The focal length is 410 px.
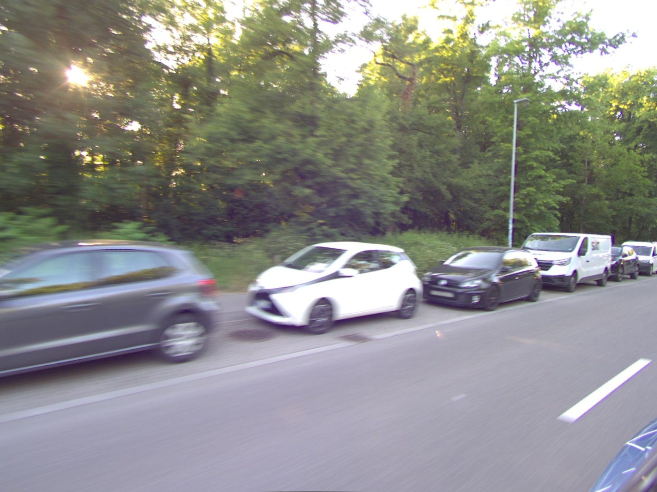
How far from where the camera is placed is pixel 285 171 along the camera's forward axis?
11.9 meters

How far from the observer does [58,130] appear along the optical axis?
911 cm

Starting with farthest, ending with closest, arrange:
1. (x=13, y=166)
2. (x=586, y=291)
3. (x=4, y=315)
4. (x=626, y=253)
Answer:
(x=626, y=253) > (x=586, y=291) > (x=13, y=166) > (x=4, y=315)

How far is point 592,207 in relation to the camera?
109 feet

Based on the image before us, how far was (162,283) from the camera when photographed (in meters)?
4.84

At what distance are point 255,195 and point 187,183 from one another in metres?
3.66

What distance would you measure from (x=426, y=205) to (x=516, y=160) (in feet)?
17.5

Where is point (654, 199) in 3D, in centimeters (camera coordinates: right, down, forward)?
(2302, -322, 2976)

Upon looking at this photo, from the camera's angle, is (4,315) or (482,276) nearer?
(4,315)

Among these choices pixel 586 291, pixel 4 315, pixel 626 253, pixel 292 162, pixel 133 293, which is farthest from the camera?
pixel 626 253

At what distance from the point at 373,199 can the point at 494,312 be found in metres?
6.02

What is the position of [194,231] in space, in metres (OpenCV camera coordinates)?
(-6.45, -0.69, 19.33)

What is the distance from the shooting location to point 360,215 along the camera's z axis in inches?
569

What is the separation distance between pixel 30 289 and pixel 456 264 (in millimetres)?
9166

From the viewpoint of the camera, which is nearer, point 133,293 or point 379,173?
point 133,293

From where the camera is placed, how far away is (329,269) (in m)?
7.01

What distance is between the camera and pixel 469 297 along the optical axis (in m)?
9.39

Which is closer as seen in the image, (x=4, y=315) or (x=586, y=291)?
(x=4, y=315)

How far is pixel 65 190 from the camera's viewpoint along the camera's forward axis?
11.0m

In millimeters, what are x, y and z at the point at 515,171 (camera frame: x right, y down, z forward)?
(9394, -3611, 20824)

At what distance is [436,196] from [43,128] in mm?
19488

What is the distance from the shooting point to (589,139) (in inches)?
1321

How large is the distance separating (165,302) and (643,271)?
27606 millimetres
